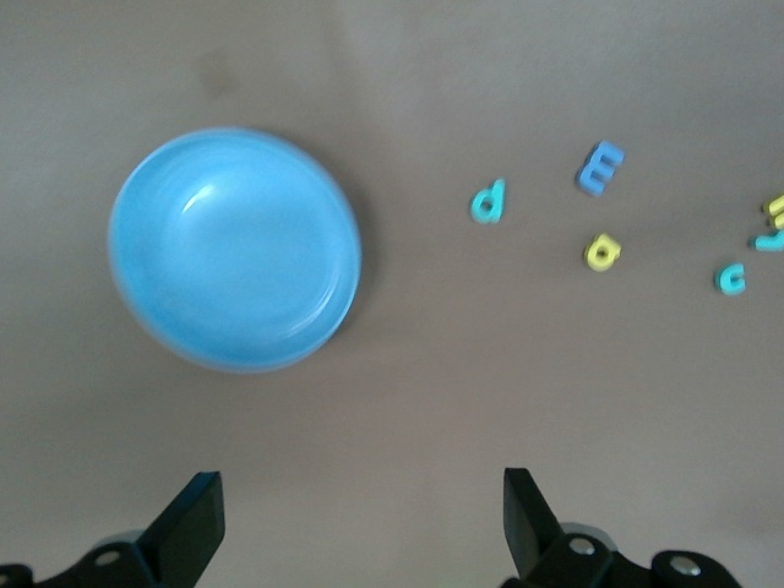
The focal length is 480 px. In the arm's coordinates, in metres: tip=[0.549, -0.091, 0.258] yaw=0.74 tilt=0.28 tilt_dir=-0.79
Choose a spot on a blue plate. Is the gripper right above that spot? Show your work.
Blue plate: pixel (235, 251)
Going straight down, the gripper lands at: (379, 261)
Gap right in the image ≈ -0.121 m
Gap up in the image ≈ 0.013 m
Image right, in the arm's axes = (cos(yaw), sin(yaw)) = (cos(0.74), sin(0.74)) = (0.738, 0.674)
Image up, in the arm's axes = (-sin(yaw), cos(yaw)) = (-0.674, 0.738)
Move = gap right * image right + gap up * image up = -0.121 * (0.738, 0.674) + 0.013 * (-0.674, 0.738) = (-0.098, -0.072) m
New position = tip + move = (0.549, -0.091) + (-0.098, -0.072) = (0.451, -0.163) m
Distance to move = sqrt((-0.098)^2 + (-0.072)^2) = 0.122 m
Lined up (within 0.02 m)? 0.122 >= 0.02, so no
